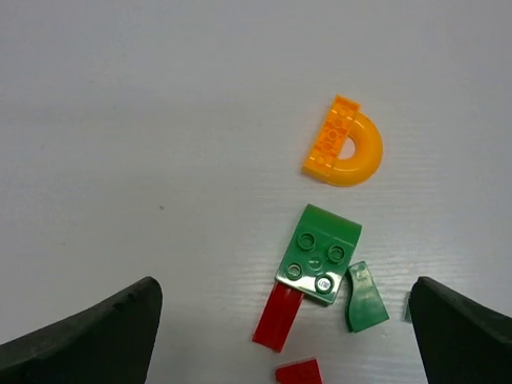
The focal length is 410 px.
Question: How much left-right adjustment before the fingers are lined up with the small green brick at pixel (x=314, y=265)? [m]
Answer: right by 0.014m

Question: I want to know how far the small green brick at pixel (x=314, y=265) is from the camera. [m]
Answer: around 0.199m

